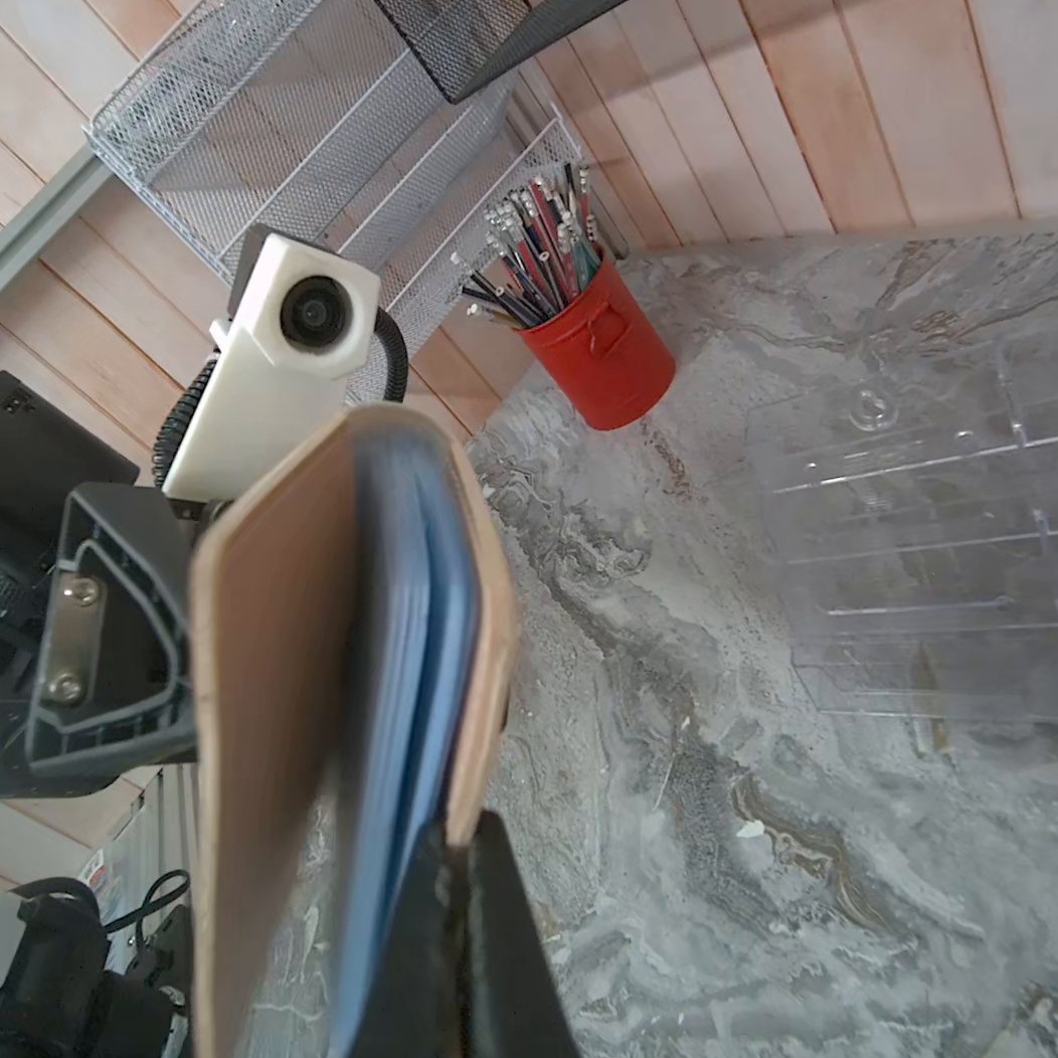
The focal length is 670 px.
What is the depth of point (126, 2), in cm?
58.6
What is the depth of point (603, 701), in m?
0.41
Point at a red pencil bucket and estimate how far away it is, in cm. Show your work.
Location: (602, 352)
Edges: (571, 305), (651, 408)
Span in pixels = sqrt((651 - 571)^2 + (408 - 305)^2) = 130 px
Physical span ≈ 11.0 cm
Distance = focal length * physical span / span in pixels = 670 * 11.0 / 130 = 56.7 cm
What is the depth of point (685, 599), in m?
0.42
